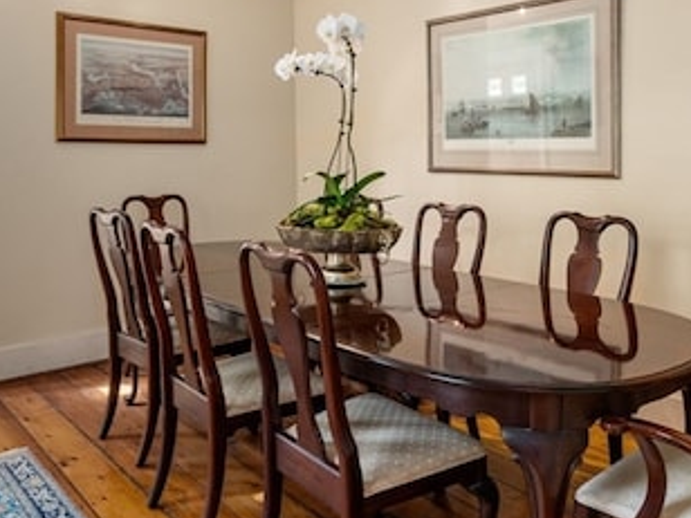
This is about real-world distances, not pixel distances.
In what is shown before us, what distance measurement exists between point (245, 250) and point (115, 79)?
2.67m

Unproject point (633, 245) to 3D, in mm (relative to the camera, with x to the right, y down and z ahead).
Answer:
(1039, -58, 2493)

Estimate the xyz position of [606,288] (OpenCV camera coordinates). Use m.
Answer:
(1.21, 0.12, 3.24)

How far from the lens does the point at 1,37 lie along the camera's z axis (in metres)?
3.59

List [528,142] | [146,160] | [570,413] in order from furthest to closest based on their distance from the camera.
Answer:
[146,160]
[528,142]
[570,413]

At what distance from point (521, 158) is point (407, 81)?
946 millimetres

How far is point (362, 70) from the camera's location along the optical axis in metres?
4.30

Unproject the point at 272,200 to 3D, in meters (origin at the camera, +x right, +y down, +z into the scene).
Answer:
(-0.52, -0.43, 4.88)

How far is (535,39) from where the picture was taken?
3.35 metres

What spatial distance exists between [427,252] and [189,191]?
1617mm

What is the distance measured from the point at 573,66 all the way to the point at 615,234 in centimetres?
82

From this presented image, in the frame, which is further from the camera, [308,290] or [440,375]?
[308,290]

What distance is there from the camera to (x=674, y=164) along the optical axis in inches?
115

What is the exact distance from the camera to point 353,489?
5.65 feet

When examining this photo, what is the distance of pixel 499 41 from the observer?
3514 millimetres

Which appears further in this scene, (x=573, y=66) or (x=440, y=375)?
(x=573, y=66)

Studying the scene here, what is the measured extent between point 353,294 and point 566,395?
1037 millimetres

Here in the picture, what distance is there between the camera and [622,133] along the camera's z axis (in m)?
3.08

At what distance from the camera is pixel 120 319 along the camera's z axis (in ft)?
10.2

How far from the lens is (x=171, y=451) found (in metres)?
2.49

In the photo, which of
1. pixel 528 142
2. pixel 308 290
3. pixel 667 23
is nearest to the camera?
pixel 308 290

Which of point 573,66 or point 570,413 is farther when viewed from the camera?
point 573,66

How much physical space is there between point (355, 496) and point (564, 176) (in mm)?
2149
